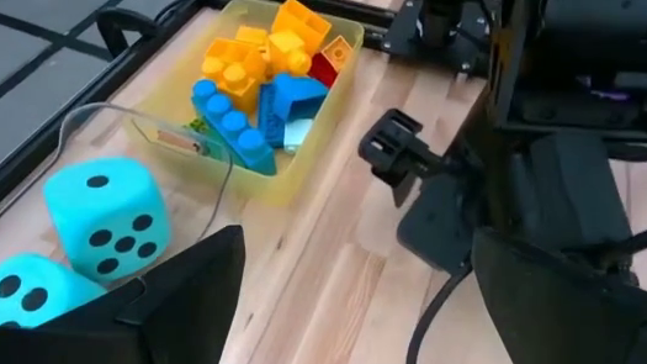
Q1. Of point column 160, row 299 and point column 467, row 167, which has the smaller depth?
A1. Pretty sure it's point column 160, row 299.

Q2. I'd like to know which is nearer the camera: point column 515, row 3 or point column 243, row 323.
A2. Going with point column 515, row 3.

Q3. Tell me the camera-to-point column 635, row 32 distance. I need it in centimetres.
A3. It's about 16.2 cm away.

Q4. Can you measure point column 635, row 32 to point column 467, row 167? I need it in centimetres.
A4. roughly 12.0 cm

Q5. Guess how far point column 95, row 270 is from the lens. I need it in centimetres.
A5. Depth: 32.8 cm.

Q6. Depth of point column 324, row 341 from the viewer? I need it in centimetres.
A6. It's 34.8 cm away.

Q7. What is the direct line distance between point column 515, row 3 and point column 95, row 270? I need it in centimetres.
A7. ~34.8 cm

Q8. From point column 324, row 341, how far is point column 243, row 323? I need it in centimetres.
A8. The distance is about 7.4 cm.

